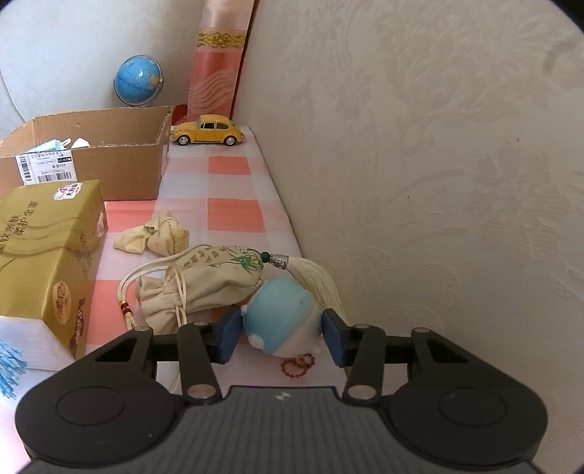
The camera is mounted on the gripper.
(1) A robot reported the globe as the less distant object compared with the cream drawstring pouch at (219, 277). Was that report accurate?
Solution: no
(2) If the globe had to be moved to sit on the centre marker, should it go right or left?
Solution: right
